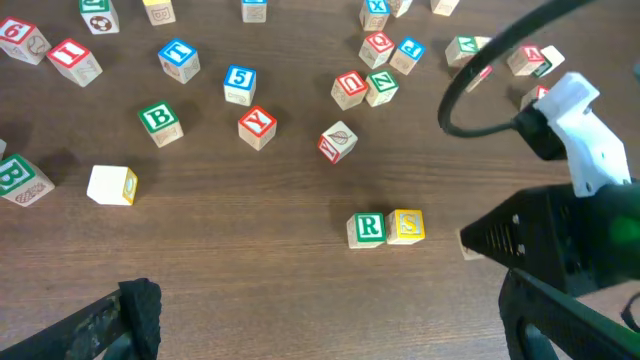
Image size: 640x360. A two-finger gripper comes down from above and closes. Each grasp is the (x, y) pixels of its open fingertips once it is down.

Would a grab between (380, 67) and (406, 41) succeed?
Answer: No

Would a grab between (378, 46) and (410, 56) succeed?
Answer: No

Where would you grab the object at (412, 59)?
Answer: [[394, 47], [413, 75]]

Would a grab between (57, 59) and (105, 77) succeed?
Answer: Yes

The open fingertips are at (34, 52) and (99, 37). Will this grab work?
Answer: No

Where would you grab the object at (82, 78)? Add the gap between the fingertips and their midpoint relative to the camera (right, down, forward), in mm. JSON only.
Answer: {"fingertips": [[47, 79], [111, 60]], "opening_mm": 66, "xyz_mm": [-266, -123, 356]}

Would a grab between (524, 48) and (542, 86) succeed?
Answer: Yes

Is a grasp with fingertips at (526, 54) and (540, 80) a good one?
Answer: Yes

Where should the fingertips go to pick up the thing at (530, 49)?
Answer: [[511, 46], [528, 83]]

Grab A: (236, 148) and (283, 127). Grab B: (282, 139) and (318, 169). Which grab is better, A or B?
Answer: A

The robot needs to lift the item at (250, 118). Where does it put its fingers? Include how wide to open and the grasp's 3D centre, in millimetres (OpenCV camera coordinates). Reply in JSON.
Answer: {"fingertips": [[239, 155], [274, 111]], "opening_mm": 71, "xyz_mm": [-71, -54, 367]}

